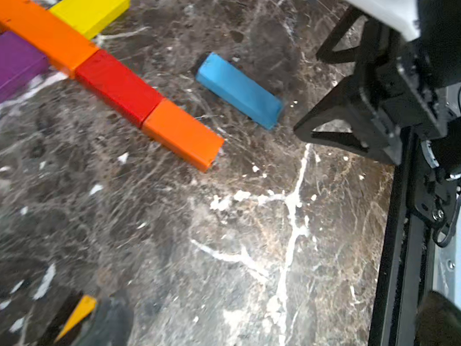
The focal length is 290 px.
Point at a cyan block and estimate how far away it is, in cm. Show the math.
Position in the image: (219, 76)
Opposite edges: (202, 64), (277, 118)
Apparent size = √((277 − 202)² + (118 − 64)²) = 92 px
Real size ≈ 8.6 cm
Depth = focal length × real size / apparent size = 290 × 8.6 / 92 = 27.1 cm
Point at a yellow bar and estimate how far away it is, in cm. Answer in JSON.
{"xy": [98, 2], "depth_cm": 25.0}
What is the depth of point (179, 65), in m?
0.280
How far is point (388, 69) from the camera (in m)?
0.158
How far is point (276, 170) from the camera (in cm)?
28.4
